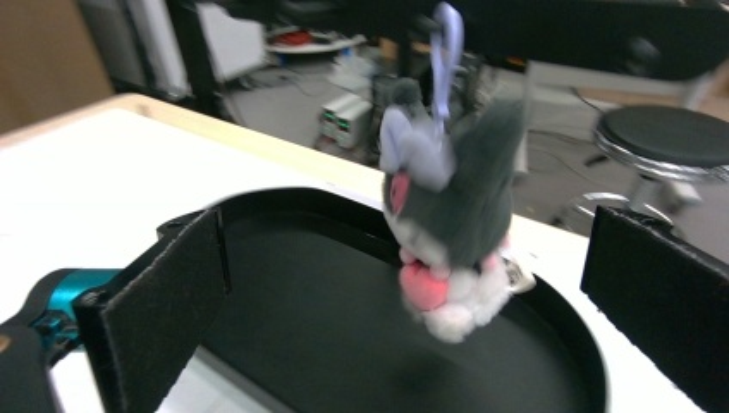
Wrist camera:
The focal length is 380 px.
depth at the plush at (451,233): 15.4 cm
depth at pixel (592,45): 13.6 cm
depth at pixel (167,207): 35.6 cm
